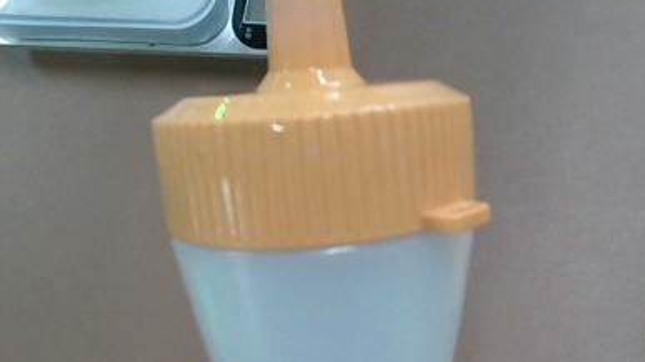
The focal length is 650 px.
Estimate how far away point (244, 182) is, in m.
0.10
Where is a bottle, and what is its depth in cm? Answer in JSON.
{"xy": [324, 211], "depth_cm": 9.6}
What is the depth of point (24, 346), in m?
0.34
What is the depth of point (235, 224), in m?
0.10
